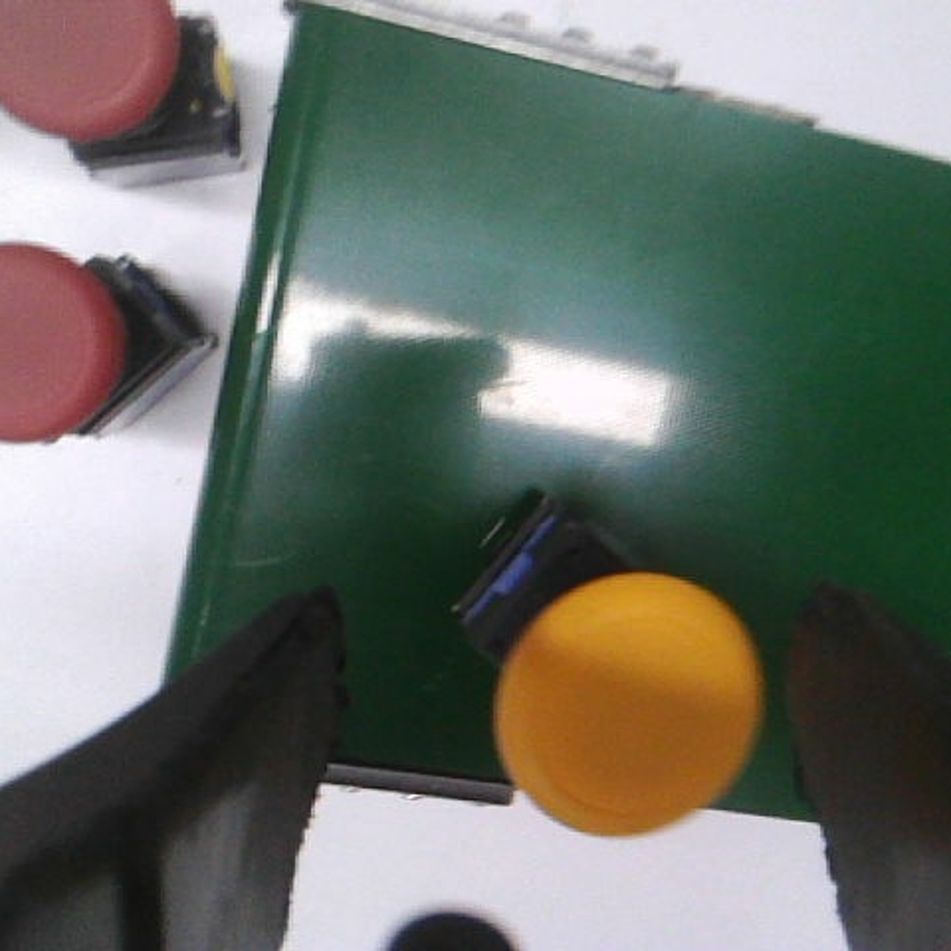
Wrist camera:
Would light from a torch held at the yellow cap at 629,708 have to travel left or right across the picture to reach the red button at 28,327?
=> left
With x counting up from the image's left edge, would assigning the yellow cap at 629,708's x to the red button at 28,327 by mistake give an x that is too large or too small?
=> too large
